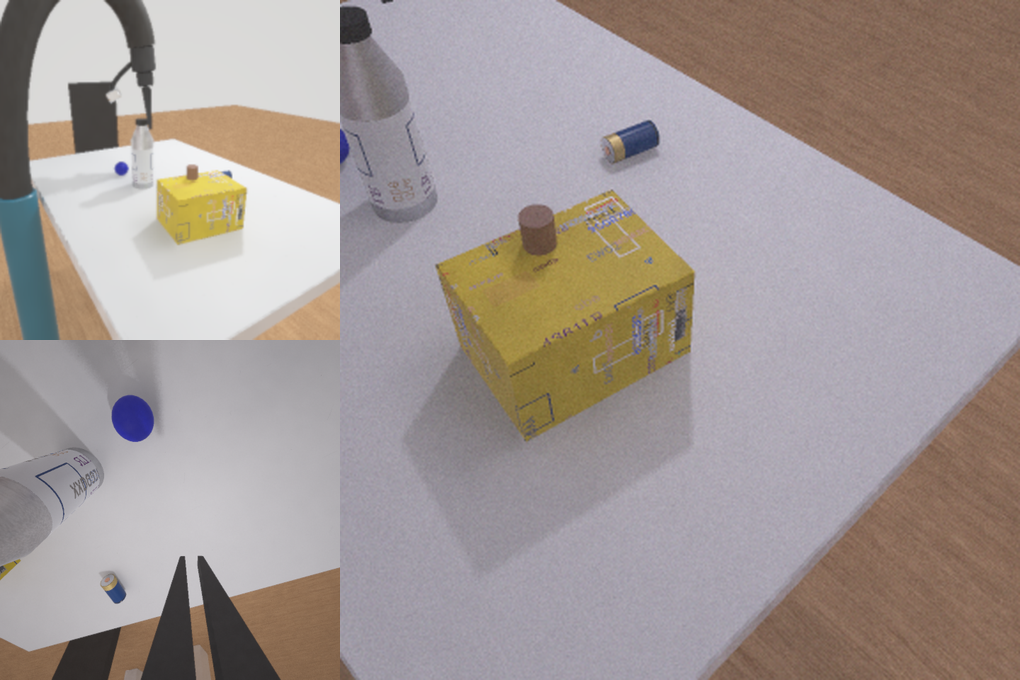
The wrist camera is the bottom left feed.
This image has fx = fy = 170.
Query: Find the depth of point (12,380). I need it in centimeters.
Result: roughly 16.9 centimeters
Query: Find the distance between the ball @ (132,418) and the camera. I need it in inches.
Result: roughly 5.7 inches
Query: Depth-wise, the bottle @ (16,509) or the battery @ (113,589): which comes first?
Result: the bottle
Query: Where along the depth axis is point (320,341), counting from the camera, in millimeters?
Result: roughly 144 millimeters
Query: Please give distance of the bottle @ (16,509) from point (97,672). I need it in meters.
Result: roughly 1.714 meters
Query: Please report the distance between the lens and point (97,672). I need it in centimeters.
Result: roughly 125.2 centimeters
